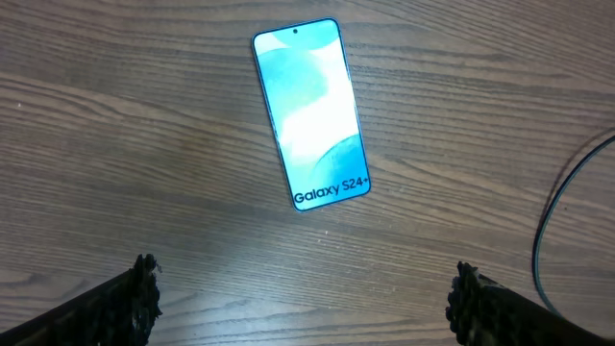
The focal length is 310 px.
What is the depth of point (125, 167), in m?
0.263
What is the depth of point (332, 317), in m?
0.318
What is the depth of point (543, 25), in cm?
30.1
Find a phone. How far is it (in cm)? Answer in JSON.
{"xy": [300, 57], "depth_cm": 26.2}
